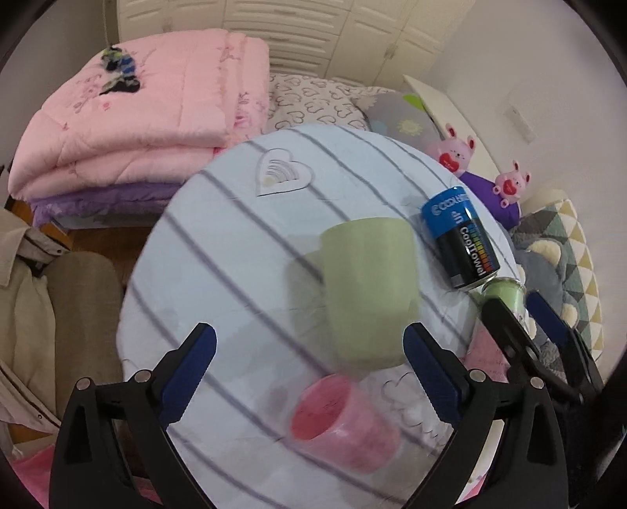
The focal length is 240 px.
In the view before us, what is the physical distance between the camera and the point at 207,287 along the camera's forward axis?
185mm

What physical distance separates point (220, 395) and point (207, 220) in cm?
15.2

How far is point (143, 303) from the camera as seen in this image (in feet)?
0.549

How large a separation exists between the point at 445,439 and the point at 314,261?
0.251 metres

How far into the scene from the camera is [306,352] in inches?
7.39

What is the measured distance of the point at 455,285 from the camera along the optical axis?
9.37 inches

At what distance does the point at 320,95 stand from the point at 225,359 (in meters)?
1.276

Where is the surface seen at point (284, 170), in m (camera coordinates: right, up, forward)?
(-0.025, 0.094, 0.248)

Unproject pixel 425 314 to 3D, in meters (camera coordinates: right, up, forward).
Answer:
(0.124, -0.059, 0.230)

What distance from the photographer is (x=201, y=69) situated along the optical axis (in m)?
0.568

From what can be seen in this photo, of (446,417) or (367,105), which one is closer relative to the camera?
(446,417)

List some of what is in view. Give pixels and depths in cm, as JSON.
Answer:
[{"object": "pink cup", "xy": [341, 425], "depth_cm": 12.0}, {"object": "pale green cup", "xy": [368, 292], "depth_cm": 15.7}, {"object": "round striped table", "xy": [220, 251], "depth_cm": 19.9}]

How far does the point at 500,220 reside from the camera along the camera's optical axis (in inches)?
25.59

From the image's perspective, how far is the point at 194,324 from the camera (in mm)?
172

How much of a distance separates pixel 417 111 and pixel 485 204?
2.099ft

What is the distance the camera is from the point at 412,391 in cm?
19.4

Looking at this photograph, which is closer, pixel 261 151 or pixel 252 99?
pixel 261 151

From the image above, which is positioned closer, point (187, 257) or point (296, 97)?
point (187, 257)
